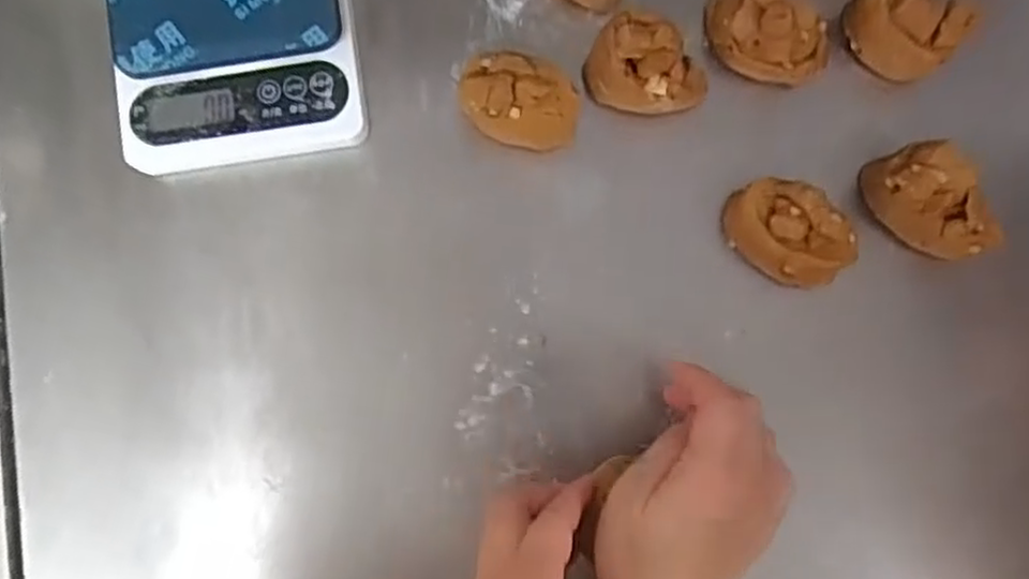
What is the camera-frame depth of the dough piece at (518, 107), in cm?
42.7
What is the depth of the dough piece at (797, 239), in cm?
42.4
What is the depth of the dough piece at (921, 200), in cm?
42.3
